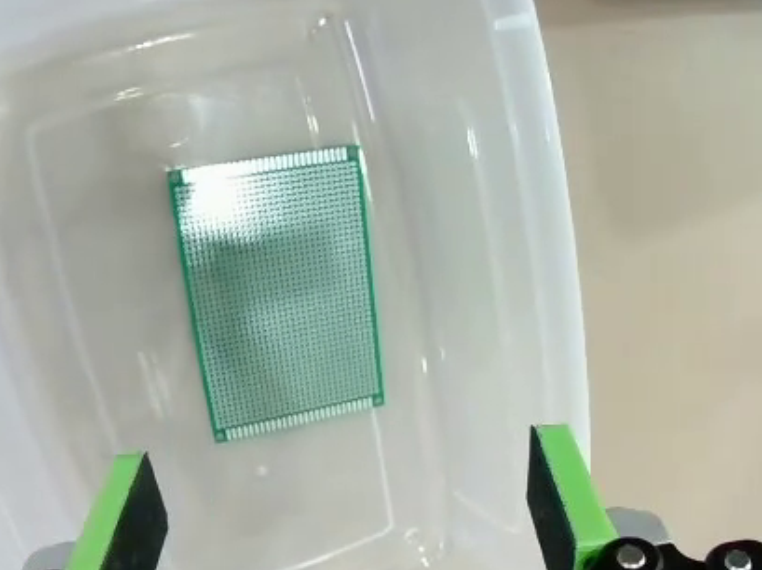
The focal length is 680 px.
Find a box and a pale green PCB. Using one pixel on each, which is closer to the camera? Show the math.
Box: pixel (528, 51), depth ≈ 19.4 cm
Pale green PCB: pixel (276, 291), depth ≈ 29.1 cm
Depths: 19.4 < 29.1
Answer: box
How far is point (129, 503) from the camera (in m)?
0.131
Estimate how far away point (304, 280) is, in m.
0.294
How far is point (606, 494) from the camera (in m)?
0.375
